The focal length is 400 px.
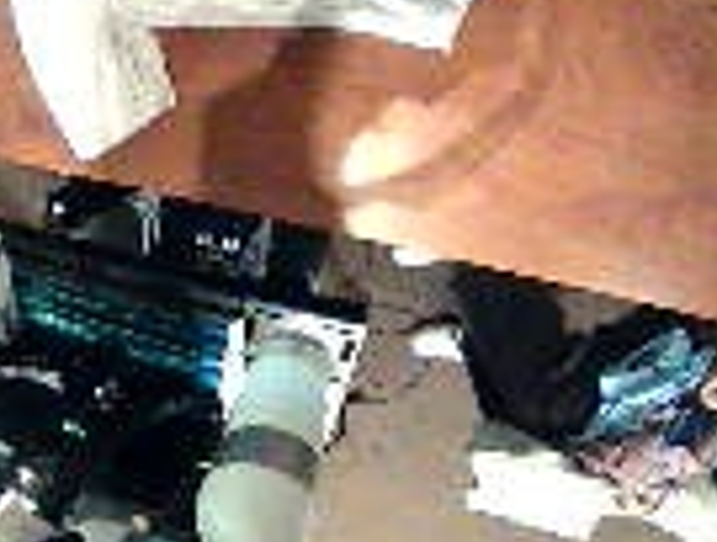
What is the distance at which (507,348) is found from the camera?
74.2cm

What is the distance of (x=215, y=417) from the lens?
19.60 inches

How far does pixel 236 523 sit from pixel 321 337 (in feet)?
0.69

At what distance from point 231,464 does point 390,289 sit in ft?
2.98

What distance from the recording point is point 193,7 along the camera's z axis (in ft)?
0.74

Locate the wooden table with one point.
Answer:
[618,61]

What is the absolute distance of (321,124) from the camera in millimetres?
292

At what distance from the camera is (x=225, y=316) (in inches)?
16.82

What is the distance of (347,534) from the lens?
5.770 ft

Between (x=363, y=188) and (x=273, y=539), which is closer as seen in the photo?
(x=273, y=539)

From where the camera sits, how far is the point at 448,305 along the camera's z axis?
120.8 centimetres

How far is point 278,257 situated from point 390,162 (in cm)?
52.6

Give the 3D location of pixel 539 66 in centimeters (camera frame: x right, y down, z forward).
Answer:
(14.3, -14.0, 27.7)

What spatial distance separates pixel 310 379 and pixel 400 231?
0.576 feet

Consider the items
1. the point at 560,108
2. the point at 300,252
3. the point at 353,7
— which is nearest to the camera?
the point at 353,7

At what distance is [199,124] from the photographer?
28.7 centimetres

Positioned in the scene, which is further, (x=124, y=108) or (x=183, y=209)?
(x=183, y=209)

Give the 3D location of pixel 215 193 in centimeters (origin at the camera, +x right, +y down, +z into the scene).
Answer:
(-11.6, -6.3, 31.3)
